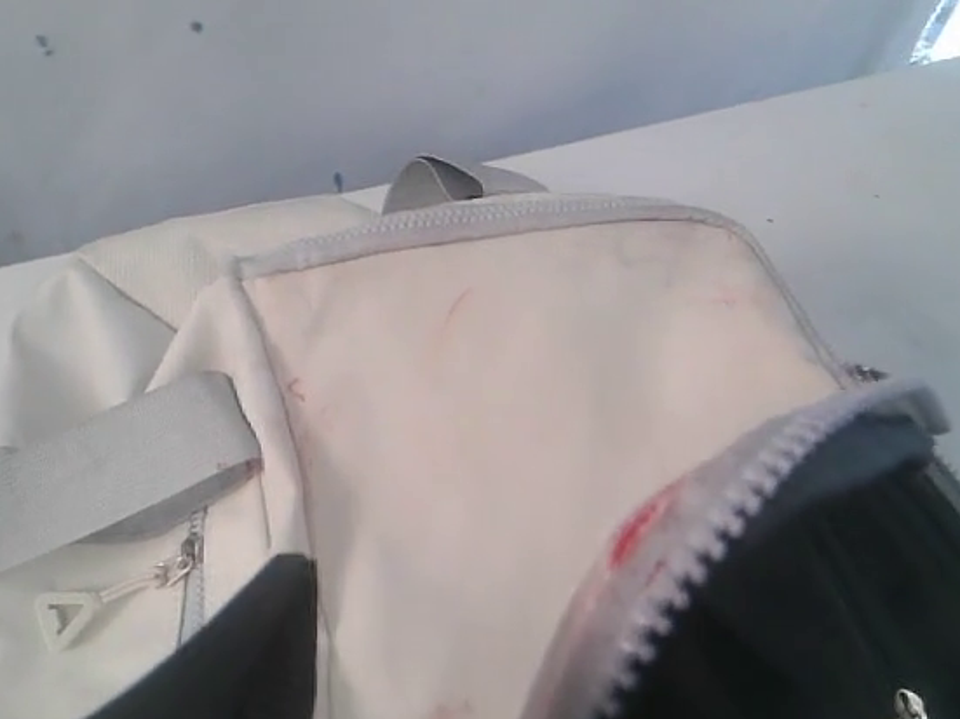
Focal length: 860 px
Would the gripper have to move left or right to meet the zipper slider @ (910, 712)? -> right
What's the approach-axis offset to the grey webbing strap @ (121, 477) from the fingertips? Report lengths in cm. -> approx. 19.4 cm
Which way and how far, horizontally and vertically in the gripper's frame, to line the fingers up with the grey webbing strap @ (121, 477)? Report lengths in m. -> left 0.130 m and down 0.079 m
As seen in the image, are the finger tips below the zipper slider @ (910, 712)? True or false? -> false
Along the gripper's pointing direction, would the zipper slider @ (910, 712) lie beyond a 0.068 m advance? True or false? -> true
